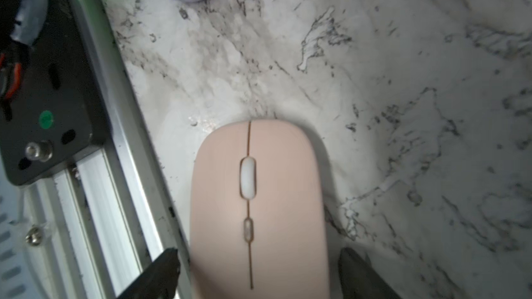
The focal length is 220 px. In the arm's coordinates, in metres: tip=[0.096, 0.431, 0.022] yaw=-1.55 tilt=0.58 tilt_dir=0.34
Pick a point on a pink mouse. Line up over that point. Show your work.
Pink mouse: pixel (259, 208)
Spot straight below the gripper: (263, 267)
Offset right in the image ≈ 0.001 m
Offset up in the image ≈ 0.026 m
Image right, in the arm's axes = (cos(yaw), sin(yaw)) = (cos(-1.55), sin(-1.55)) = (0.021, -1.000)
Image up, in the arm's axes = (-sin(yaw), cos(yaw)) = (1.000, 0.021)
Move = offset right * image right + offset up * image up = 0.001 * (0.021, -1.000) + 0.026 * (1.000, 0.021) = (0.026, 0.000) m
Goal = tip + move = (0.096, 0.431) + (0.026, 0.000) = (0.122, 0.431) m
Length of the move = sqrt(0.026^2 + 0.000^2) = 0.026 m
Lined up before the move (within 0.02 m)? 0.026 >= 0.02, so no
